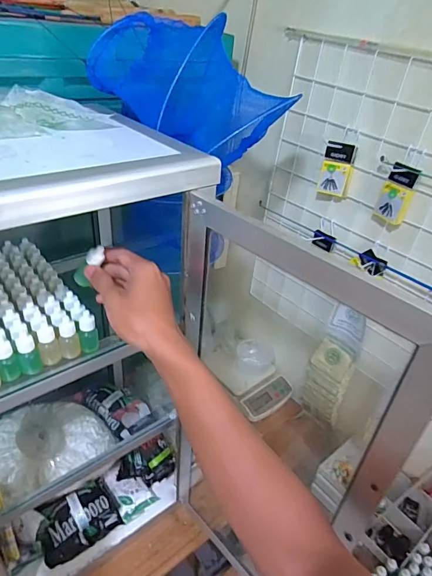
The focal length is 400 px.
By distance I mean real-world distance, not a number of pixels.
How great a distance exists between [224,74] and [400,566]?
3.063 ft

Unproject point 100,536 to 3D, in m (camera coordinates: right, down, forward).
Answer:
(-0.203, 0.439, 0.706)

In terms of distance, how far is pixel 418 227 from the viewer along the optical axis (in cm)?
68.5

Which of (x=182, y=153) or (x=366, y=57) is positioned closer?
(x=182, y=153)

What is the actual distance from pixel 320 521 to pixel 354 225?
1.831ft

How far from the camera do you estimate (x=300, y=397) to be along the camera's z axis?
40.78 inches

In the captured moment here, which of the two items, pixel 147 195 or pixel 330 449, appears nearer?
pixel 147 195

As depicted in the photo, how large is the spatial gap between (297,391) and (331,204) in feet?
1.632

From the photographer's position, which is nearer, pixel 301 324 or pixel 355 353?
pixel 355 353

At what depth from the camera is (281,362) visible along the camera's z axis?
1.048 metres

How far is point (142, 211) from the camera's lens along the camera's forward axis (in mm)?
686

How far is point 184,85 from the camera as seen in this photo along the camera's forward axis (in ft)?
1.837

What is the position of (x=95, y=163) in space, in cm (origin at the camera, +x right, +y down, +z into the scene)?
(-11.7, -12.1, 39.1)

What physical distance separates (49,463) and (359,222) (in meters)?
0.709

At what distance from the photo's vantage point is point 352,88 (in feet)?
2.248

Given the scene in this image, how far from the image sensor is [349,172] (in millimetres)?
728

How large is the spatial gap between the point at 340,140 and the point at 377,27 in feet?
0.575

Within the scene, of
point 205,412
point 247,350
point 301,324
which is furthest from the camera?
point 247,350

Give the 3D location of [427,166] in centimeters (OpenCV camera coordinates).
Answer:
(33.6, -19.3, 63.8)

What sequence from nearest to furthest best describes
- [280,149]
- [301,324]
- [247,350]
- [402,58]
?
[402,58] < [280,149] < [301,324] < [247,350]

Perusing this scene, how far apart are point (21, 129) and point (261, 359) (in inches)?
31.02

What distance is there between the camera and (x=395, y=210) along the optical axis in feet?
2.204

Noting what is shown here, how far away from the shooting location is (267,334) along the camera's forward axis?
1.057 m
